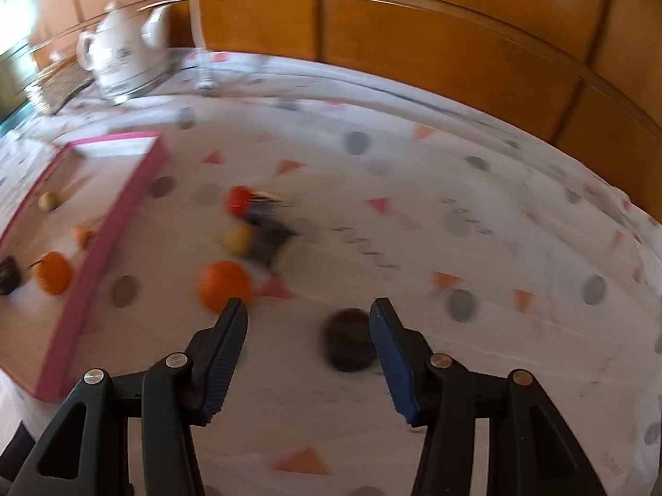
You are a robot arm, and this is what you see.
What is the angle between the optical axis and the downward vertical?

Around 33°

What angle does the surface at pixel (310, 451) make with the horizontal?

Around 0°

